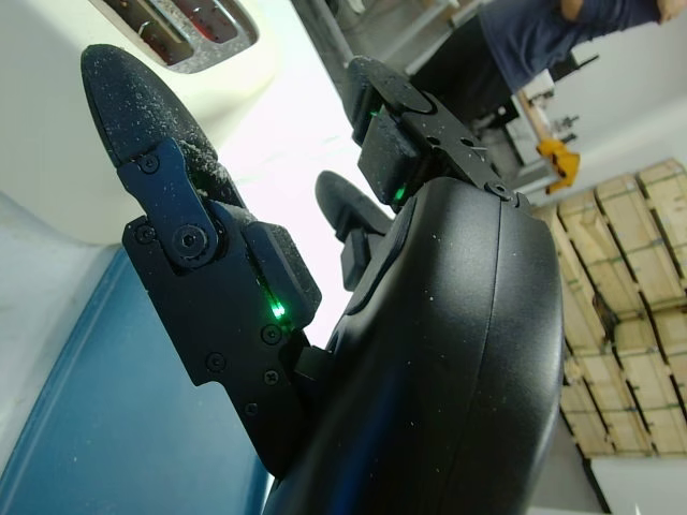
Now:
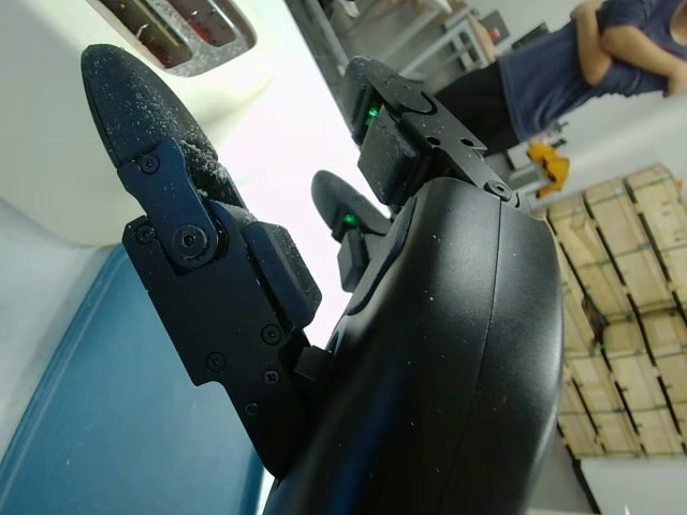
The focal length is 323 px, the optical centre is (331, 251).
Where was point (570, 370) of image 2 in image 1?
[581, 368]
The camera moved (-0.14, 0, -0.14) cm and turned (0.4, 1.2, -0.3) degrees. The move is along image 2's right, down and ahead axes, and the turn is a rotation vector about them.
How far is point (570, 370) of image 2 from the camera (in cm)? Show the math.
In image 1: (581, 368)
Lens distortion: small
With the camera's turn undone = (581, 368) rotated by (-0.4, -1.2, 0.3) degrees = (570, 370)
Disparity in x = 570 - 570 = 0 px, too small to triangulate
Depth ~ 312.7 cm
